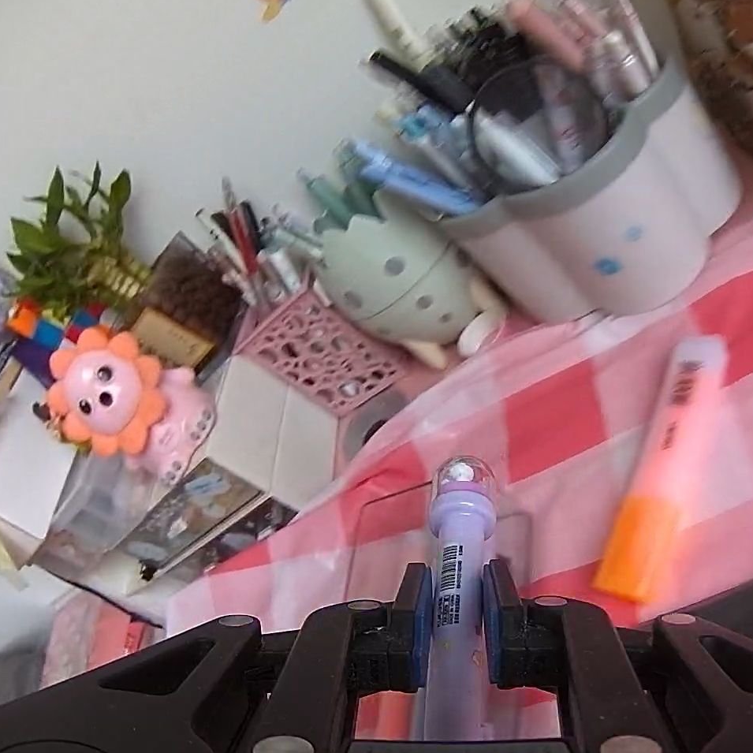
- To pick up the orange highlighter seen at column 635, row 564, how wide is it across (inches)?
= 1.0
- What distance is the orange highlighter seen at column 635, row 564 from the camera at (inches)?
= 8.0
